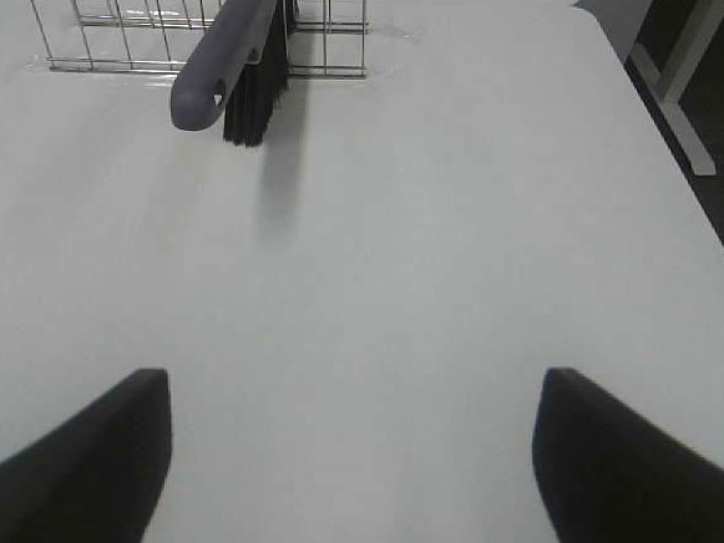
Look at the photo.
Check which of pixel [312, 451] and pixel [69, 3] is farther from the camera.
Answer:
pixel [69, 3]
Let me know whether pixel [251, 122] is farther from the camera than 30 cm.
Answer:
Yes
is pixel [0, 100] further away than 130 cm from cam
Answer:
No
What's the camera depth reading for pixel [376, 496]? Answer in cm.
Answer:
34.7
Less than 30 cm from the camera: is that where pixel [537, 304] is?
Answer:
No
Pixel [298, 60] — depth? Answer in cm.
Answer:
61.0
